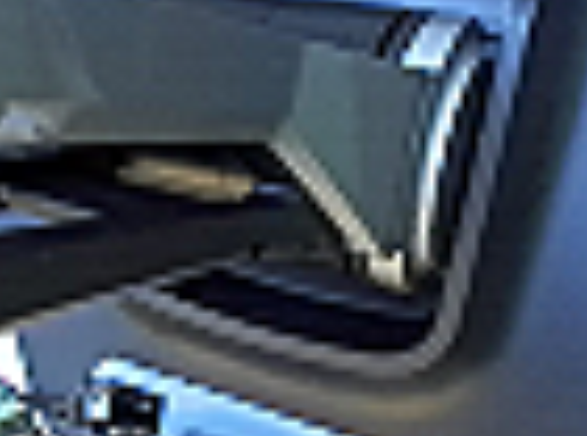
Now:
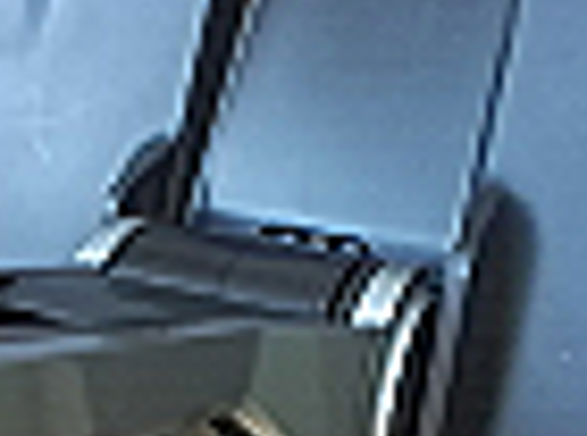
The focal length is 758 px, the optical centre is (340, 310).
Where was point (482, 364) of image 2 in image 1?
[536, 133]
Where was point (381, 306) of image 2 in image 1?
[432, 54]
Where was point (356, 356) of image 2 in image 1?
[405, 97]
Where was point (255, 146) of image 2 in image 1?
out of view
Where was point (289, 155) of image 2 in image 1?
out of view
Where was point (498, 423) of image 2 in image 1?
[551, 197]
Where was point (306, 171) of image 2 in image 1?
out of view
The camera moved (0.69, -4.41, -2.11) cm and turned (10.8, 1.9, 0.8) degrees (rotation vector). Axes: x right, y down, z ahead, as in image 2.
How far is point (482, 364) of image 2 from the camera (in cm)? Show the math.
In image 1: (536, 133)
Lens distortion: small
Without the rotation = (536, 133) rotated by (-10.8, -1.9, -0.8) degrees = (503, 277)
Disparity in y = 277 - 364 = -87 px
Pixels from centre = 277 - 310 = -33 px
Depth = (focal length * move down - pixels from centre * move ahead) / disparity = (758 * (-4.41) - (-33) * (-2.11)) / (-87) = (-3342.78 - 69.63) / (-87) = -3412.41 / (-87) = 39.2 cm
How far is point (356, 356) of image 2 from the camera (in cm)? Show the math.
In image 1: (405, 97)
Lens distortion: small
Without the rotation = (405, 97) rotated by (-10.8, -1.9, -0.8) degrees = (376, 245)
Disparity in y = 245 - 356 = -111 px
Pixels from centre = 245 - 310 = -65 px
Depth = (focal length * move down - pixels from centre * move ahead) / disparity = (758 * (-4.41) - (-65) * (-2.11)) / (-111) = (-3342.78 - 137.15) / (-111) = -3479.93 / (-111) = 31.4 cm
